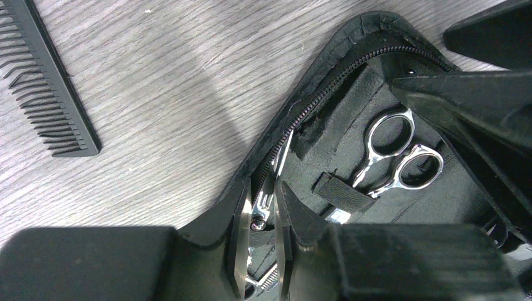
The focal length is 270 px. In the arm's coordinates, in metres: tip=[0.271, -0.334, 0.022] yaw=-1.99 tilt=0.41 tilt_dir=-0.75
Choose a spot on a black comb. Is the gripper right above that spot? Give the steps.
Black comb: pixel (41, 87)
Going straight down, the gripper lands at: (260, 184)
Offset right in the picture ≈ -0.094 m
Offset up in the picture ≈ 0.056 m
Picture right, in the arm's axes = (cos(yaw), sin(yaw)) = (cos(-1.99), sin(-1.99)) = (-0.407, -0.913)
Picture up, in the arm's axes = (-sin(yaw), cos(yaw)) = (0.913, -0.407)
Move = offset right × picture right + offset up × picture up = -0.094 × (-0.407, -0.913) + 0.056 × (0.913, -0.407) = (0.089, 0.063) m
New position = tip + move = (0.271, -0.334) + (0.089, 0.063) = (0.360, -0.271) m
Distance to move = √(0.089² + 0.063²) = 0.109 m
Lined up (within 0.02 m)? 0.109 ≥ 0.02, so no
